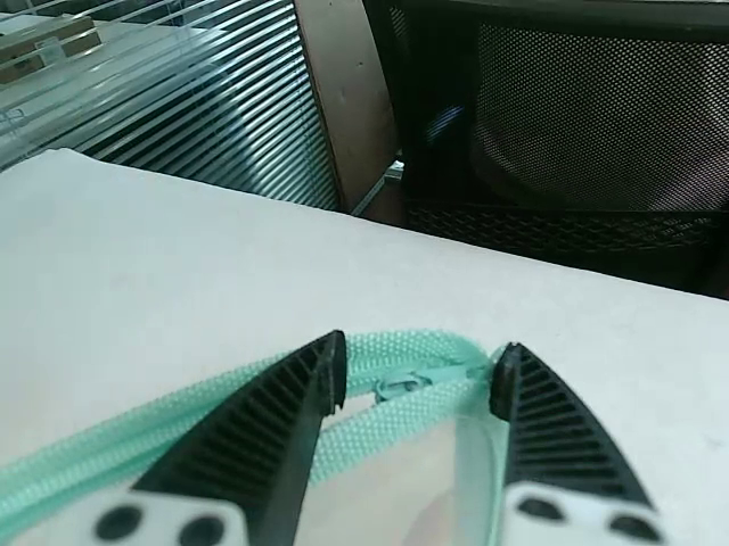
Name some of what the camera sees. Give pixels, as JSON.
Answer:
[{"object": "zipper band", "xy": [179, 413]}]

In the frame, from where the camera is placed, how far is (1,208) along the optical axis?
0.395 meters

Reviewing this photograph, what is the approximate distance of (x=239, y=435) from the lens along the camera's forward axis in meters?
0.097

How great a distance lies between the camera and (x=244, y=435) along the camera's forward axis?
0.097 m

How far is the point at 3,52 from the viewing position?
607 millimetres

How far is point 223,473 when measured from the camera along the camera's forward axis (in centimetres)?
8.9
